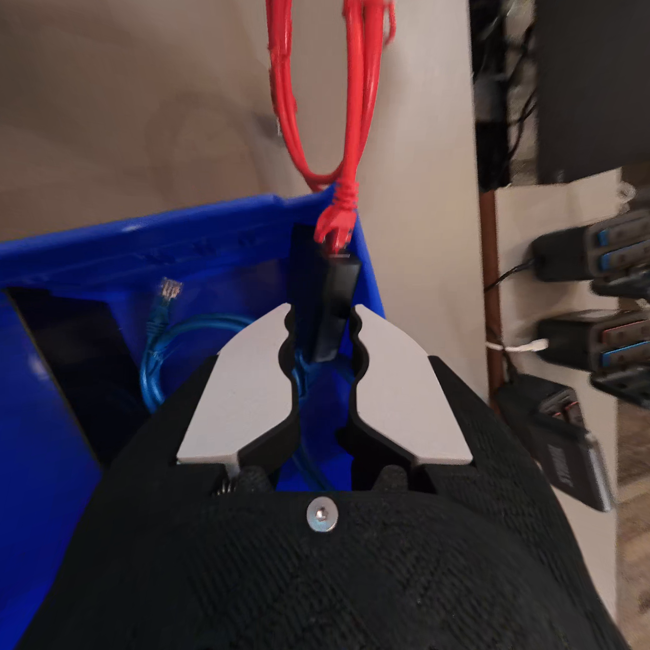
the depth at point (287, 322)?
(1) 5.2 centimeters
(2) 11.3 centimeters
(3) 24.6 centimeters
2
dist point (292, 314) to point (185, 229)?
(1) 12.4 centimeters
(2) 6.0 centimeters
2
What's the as-the-crow-flies distance from point (218, 480) to point (287, 322)?
(1) 6.5 centimeters
(2) 11.3 centimeters
1
Which is closer to the camera if you compare point (292, 314) and point (242, 13)?
(1) point (292, 314)
(2) point (242, 13)
1
Which is at a greater distance from the camera, point (503, 230) or point (218, 480)?
(1) point (218, 480)
(2) point (503, 230)
2
